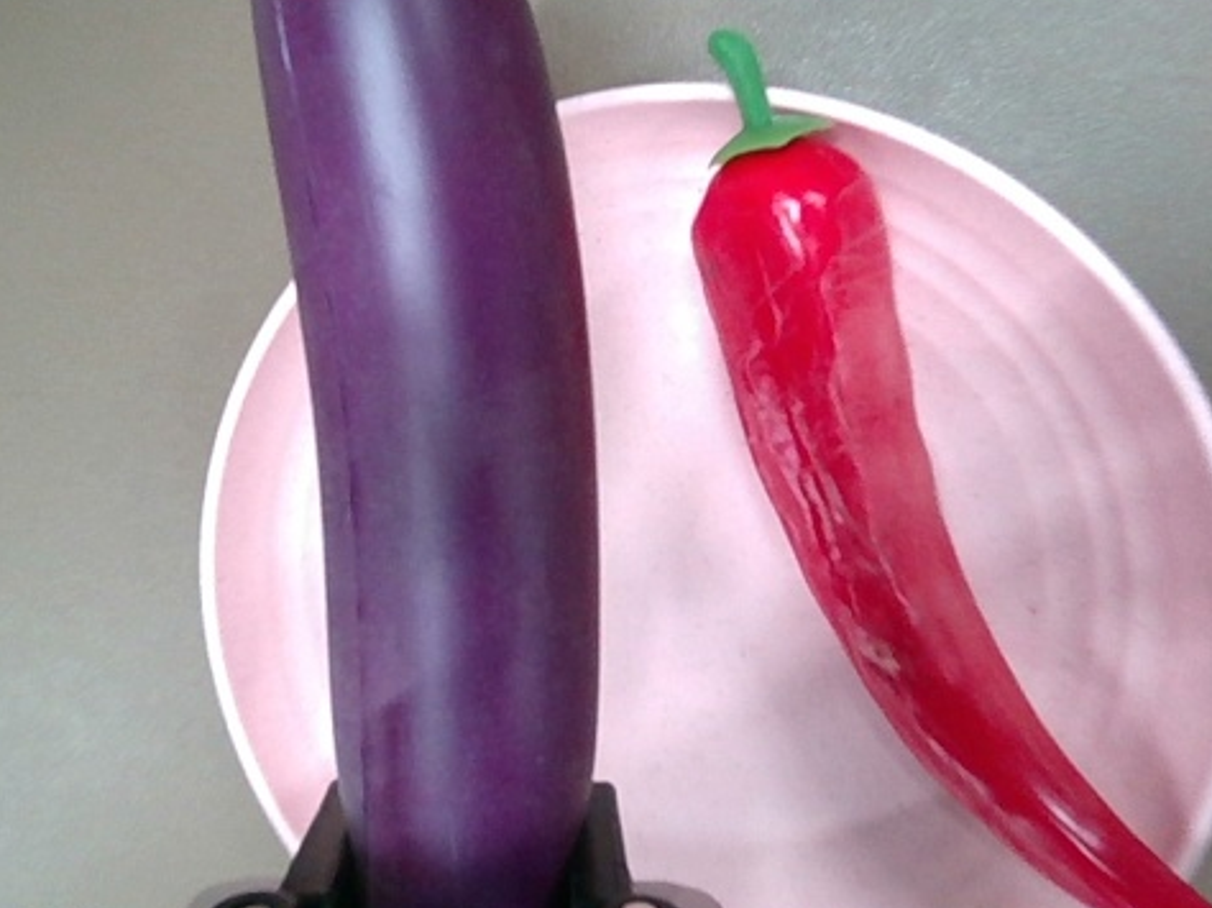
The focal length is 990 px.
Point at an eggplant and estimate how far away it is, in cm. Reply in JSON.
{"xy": [407, 95], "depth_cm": 9.6}
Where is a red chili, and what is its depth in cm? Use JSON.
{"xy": [788, 228], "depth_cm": 15.9}
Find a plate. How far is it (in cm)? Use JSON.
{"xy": [1090, 489], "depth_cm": 17.5}
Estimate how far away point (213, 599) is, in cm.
21.8
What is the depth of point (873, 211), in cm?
16.4
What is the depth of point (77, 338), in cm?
24.4
